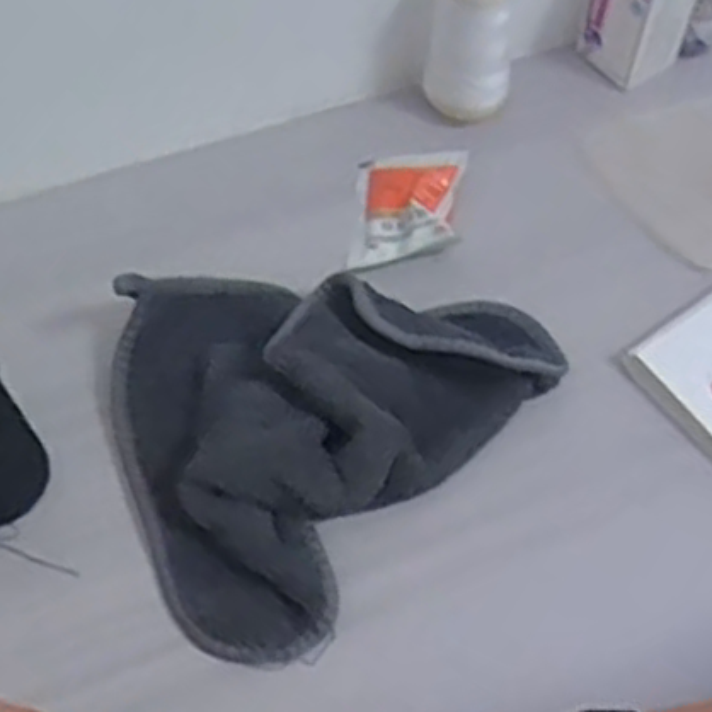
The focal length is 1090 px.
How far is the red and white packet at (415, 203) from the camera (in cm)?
64.1
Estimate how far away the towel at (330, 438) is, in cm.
55.6
